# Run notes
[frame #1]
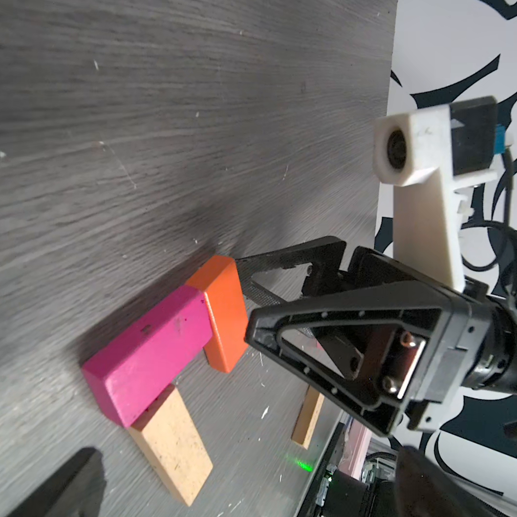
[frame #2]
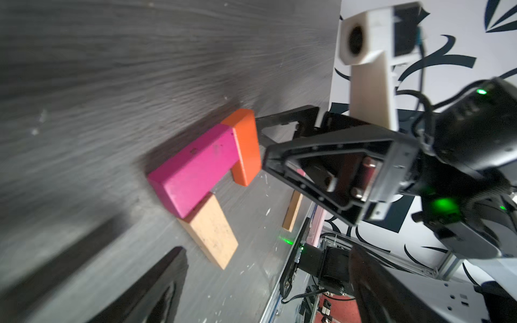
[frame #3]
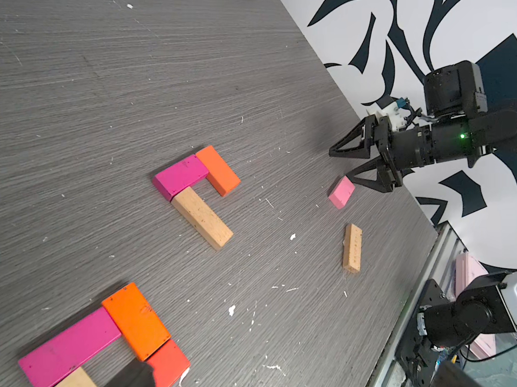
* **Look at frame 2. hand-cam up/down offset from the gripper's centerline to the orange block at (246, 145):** 0.03 m up.
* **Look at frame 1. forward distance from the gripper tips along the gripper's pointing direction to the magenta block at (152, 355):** 0.05 m.
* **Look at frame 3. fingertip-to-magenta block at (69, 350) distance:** 0.22 m.
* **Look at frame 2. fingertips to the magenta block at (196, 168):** 0.06 m.
